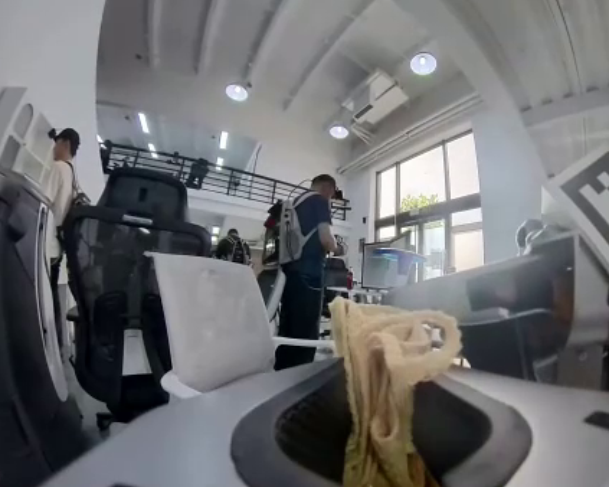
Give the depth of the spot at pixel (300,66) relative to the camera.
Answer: 183.8 inches
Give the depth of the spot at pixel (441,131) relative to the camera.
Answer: 162.7 inches
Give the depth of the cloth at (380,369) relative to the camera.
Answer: 3.0 inches
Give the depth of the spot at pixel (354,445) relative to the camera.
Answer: 3.0 inches
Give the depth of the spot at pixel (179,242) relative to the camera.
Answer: 29.2 inches
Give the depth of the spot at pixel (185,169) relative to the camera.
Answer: 206.4 inches
